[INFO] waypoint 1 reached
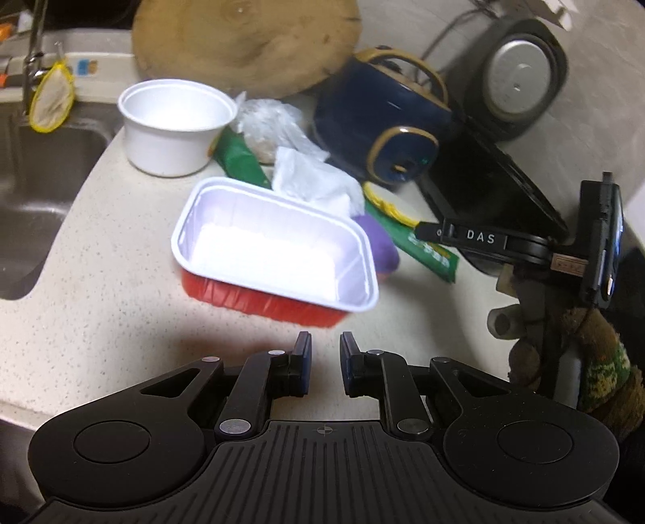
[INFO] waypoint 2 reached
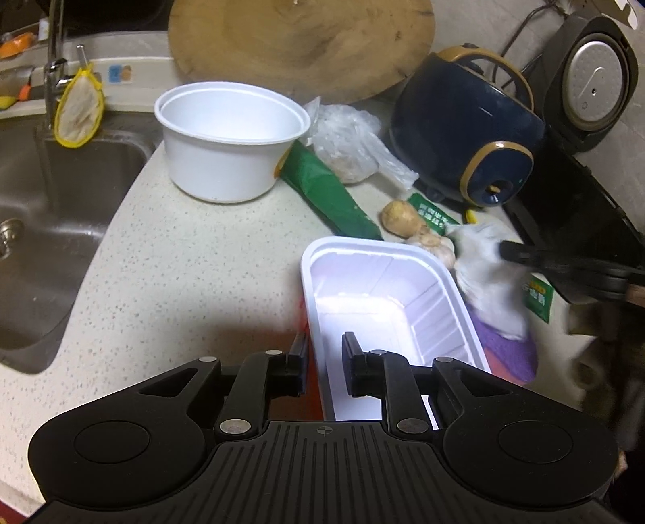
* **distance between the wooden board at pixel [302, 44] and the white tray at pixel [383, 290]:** 360 millimetres
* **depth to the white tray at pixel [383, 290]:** 231 millimetres
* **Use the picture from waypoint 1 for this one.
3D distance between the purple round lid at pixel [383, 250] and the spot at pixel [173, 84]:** 352 millimetres
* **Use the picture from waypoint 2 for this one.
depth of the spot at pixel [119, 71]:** 360 millimetres
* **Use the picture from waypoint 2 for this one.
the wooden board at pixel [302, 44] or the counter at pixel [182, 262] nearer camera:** The counter
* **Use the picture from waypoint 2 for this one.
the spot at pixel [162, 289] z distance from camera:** 200 millimetres
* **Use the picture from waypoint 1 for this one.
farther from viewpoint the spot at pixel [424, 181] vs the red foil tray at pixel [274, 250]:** The spot at pixel [424, 181]
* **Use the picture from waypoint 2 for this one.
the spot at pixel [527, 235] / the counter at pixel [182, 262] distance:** 518 millimetres
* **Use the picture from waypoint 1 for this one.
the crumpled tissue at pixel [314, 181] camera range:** 323 millimetres
